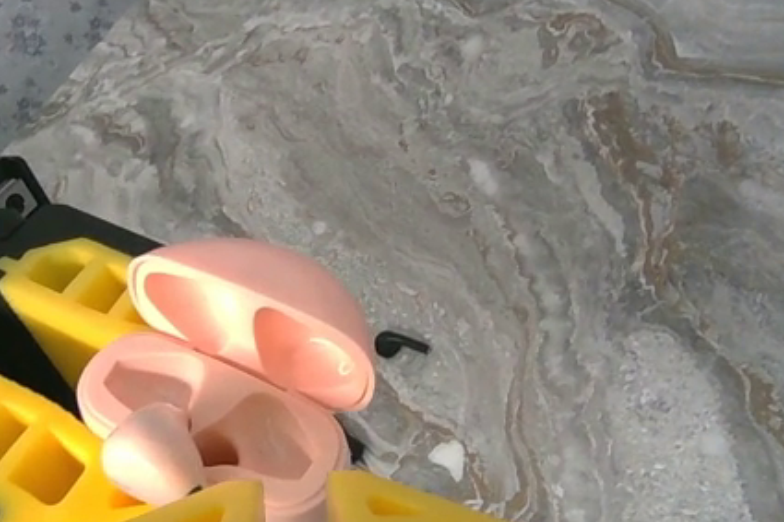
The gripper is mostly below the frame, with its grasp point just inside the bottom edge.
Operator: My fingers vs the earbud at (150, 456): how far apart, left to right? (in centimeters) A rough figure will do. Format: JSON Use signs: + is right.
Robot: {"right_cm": -2}
